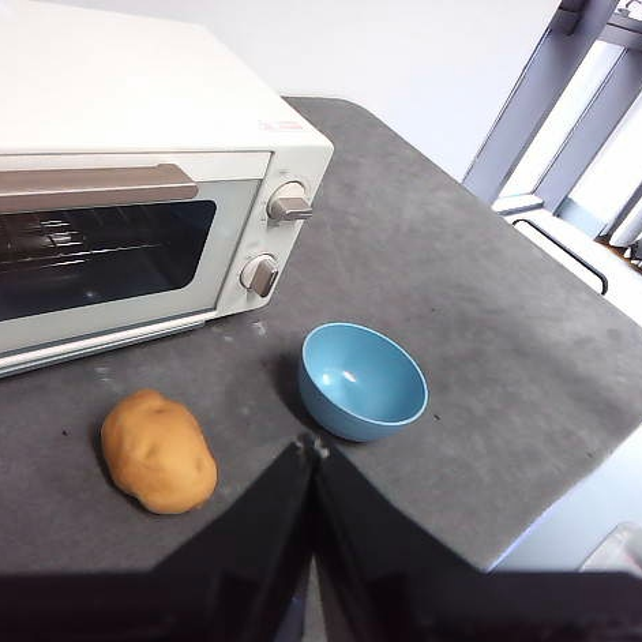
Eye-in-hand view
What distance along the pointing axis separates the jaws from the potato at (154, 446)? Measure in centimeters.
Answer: 24.8 centimetres along the approach axis.
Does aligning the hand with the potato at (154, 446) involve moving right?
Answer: No.
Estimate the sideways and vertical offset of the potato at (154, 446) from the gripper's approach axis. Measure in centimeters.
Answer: The gripper should go 10.4 centimetres to the left and 14.4 centimetres down.
